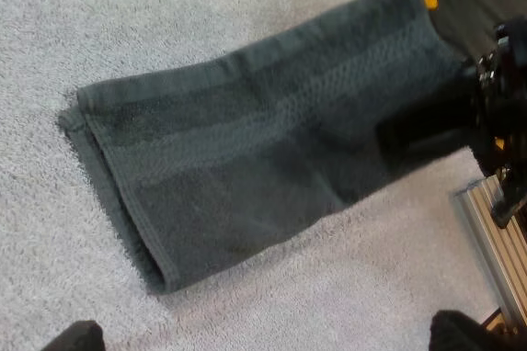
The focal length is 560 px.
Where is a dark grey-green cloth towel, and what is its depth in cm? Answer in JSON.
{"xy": [215, 158], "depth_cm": 38.8}
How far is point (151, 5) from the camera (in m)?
0.395
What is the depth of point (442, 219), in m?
0.547
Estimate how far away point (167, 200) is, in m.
0.352
